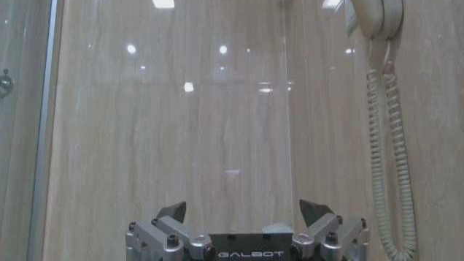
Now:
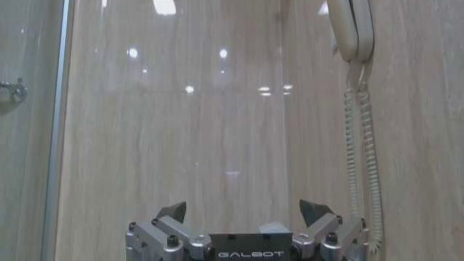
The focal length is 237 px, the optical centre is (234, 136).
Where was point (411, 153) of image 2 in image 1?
[457, 143]
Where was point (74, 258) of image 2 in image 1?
out of view
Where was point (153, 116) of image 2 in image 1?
[149, 110]
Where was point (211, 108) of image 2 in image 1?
[211, 101]
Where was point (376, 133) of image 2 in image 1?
[405, 121]
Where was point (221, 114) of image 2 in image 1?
[221, 108]
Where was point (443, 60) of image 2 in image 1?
out of view
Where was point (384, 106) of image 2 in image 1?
[416, 88]
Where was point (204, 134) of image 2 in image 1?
[203, 129]
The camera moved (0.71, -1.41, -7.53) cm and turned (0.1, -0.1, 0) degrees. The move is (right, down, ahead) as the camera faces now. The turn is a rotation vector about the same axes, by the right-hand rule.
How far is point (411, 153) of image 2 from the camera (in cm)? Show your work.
Match in image 1: (457, 143)
Lens distortion: small
Without the rotation = (457, 143) rotated by (-0.1, 0.1, 0) degrees = (458, 143)
Parallax in x = 458 - 411 = 47 px
Pixels from centre = 458 - 234 = 224 px
Depth = (focal length · move right - pixels from centre · move ahead) / parallax = (237 · 0.71 - 224 · (-7.53)) / 47 = (168.27 - (-1686.72)) / 47 = 1854.99 / 47 = 39.5 cm
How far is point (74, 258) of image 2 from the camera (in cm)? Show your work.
Match in image 1: out of view, so can't triangulate
Estimated depth ≈ 103.4 cm
